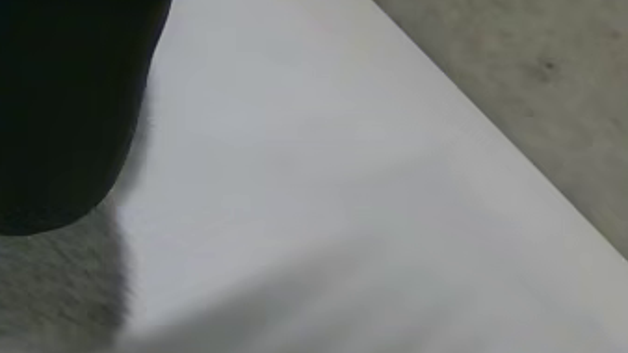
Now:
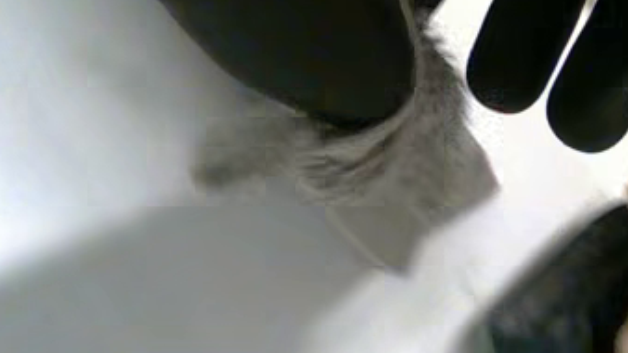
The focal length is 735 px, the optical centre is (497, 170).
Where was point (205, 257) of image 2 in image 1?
out of view
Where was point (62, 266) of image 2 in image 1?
out of view
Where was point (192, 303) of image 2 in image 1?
out of view
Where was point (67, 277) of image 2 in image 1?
out of view
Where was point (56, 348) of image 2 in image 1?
out of view
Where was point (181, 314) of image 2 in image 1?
out of view
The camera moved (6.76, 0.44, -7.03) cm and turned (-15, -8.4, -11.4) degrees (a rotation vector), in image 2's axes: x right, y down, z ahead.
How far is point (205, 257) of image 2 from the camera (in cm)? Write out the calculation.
In image 1: out of view, so can't triangulate
Depth ≈ 30.6 cm
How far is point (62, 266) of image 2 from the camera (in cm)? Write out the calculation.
In image 1: out of view, so can't triangulate
Depth ≈ 26.4 cm
